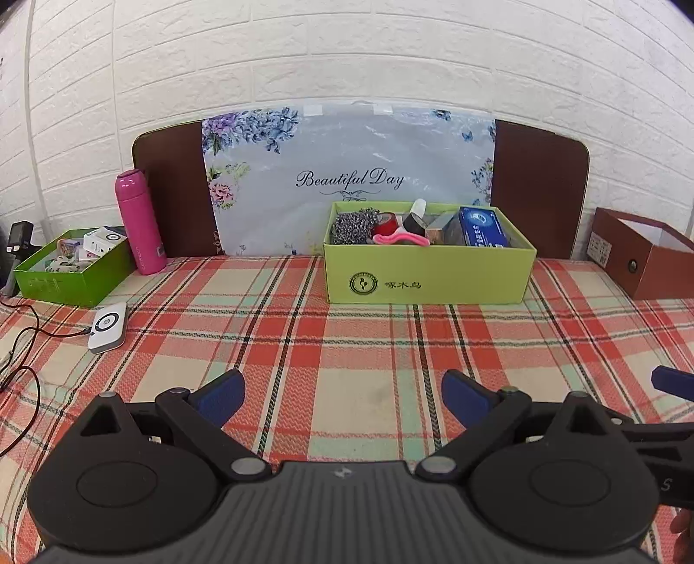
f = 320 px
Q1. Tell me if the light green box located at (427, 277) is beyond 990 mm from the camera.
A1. No.

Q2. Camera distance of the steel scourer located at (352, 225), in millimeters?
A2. 425 mm.

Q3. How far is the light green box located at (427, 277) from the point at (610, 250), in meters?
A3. 0.418 m.

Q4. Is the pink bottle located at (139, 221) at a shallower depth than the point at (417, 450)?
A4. No.

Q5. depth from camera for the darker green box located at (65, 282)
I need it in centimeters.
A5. 41.2 cm.

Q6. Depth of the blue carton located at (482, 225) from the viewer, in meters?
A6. 0.420 m.

